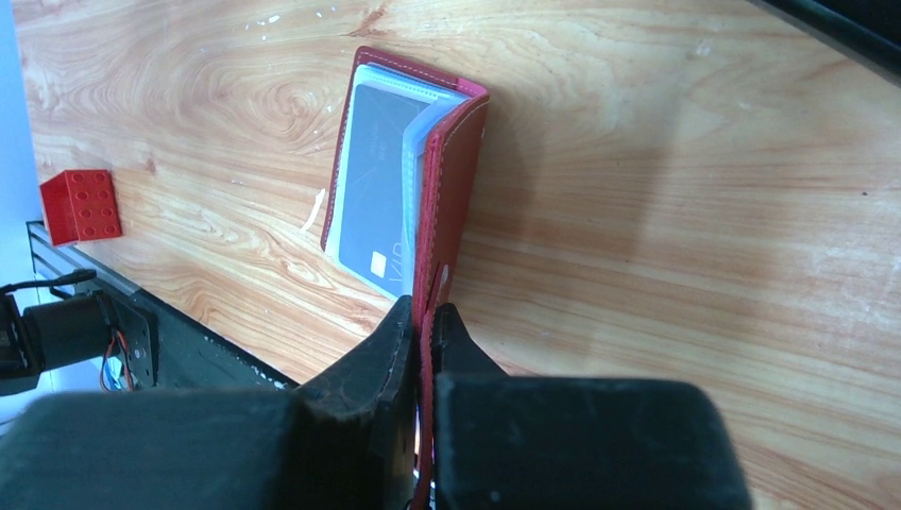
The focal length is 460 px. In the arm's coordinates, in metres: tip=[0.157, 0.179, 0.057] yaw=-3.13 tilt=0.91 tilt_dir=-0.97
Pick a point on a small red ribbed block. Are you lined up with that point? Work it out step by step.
Small red ribbed block: at (77, 193)
Spot straight below the gripper: (498, 281)
Offset right in the picture ≈ -0.411 m
Offset up in the picture ≈ 0.033 m
Picture right, in the arm's axes = (cos(yaw), sin(yaw)) = (cos(-3.13), sin(-3.13)) = (-1.000, -0.012)
Picture up, in the arm's axes = (-sin(yaw), cos(yaw)) = (0.012, -1.000)
Move = offset right * picture right + offset up * picture up = -0.411 * (-1.000, -0.012) + 0.033 * (0.012, -1.000) = (0.411, -0.028) m
Target = tip + move = (0.157, 0.179) + (0.411, -0.028) = (0.568, 0.151) m
Length of the move = sqrt(0.411^2 + (-0.028)^2) = 0.412 m
Lined up (within 0.02 m)? 0.412 >= 0.02, so no
